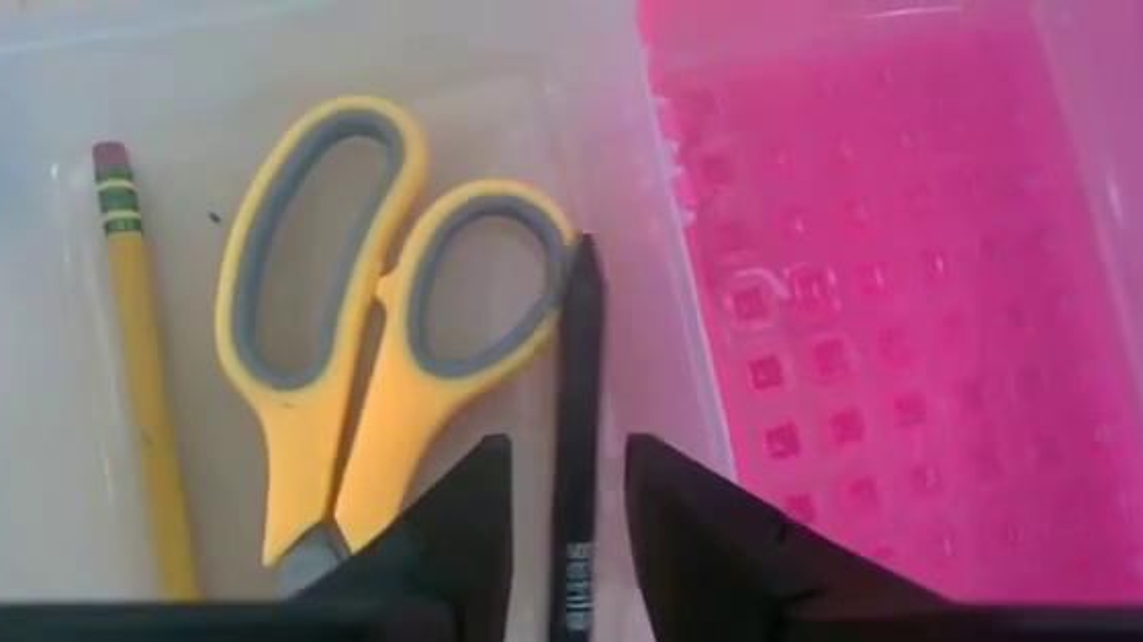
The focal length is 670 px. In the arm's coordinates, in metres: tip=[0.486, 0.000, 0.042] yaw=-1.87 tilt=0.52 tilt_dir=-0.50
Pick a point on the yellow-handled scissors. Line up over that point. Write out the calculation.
Yellow-handled scissors: pixel (426, 385)
Where the gripper would land: (526, 475)
Error right in the picture ≈ -0.023 m
Error up in the picture ≈ 0.019 m
Picture right, in the arm's axes = (cos(yaw), sin(yaw)) = (cos(-1.87), sin(-1.87)) = (-0.295, -0.956)
Picture up, in the arm's axes = (-sin(yaw), cos(yaw)) = (0.956, -0.295)
Move = error right × picture right + error up × picture up = -0.023 × (-0.295, -0.956) + 0.019 × (0.956, -0.295) = (0.025, 0.016) m
Target = tip + move = (0.486, 0.000) + (0.025, 0.016) = (0.511, 0.016) m
Distance to move = √(0.025² + 0.016²) = 0.030 m
Lined up to begin with (within 0.02 m)? 0.030 ≥ 0.02, so no
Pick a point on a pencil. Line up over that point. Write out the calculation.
Pencil: pixel (117, 191)
Where the gripper would land: (526, 475)
Error right in the picture ≈ -0.090 m
Error up in the picture ≈ 0.060 m
Picture right, in the arm's axes = (cos(yaw), sin(yaw)) = (cos(-1.87), sin(-1.87)) = (-0.295, -0.956)
Picture up, in the arm's axes = (-sin(yaw), cos(yaw)) = (0.956, -0.295)
Move = error right × picture right + error up × picture up = -0.090 × (-0.295, -0.956) + 0.060 × (0.956, -0.295) = (0.084, 0.068) m
Target = tip + move = (0.486, 0.000) + (0.084, 0.068) = (0.570, 0.068) m
Distance to move = √(0.084² + 0.068²) = 0.108 m
Lined up to begin with (within 0.02 m)? 0.108 ≥ 0.02, so no
